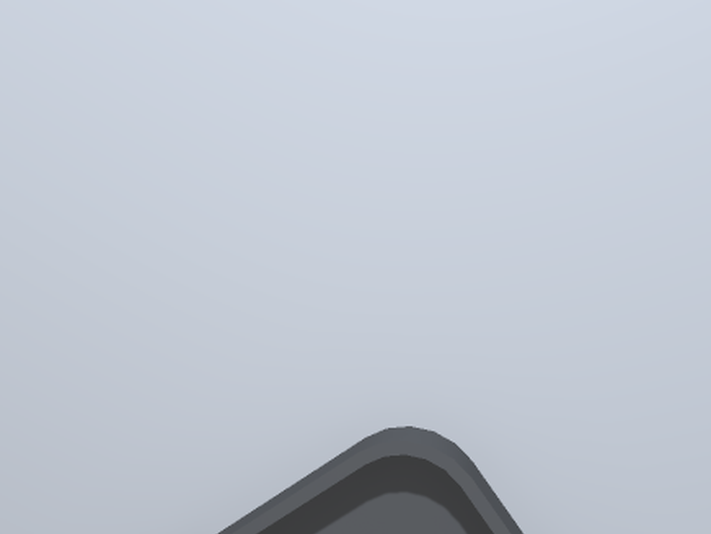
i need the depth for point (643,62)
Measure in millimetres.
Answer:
Its depth is about 190mm.
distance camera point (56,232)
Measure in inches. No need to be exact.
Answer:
Approximately 9in.
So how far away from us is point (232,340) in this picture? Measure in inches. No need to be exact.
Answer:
It's about 9in away.
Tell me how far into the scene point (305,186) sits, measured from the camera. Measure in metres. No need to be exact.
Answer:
The depth is 0.21m.
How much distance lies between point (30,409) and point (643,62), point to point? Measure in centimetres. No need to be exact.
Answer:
Close to 24cm.
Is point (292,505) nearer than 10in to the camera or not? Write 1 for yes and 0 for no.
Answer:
1
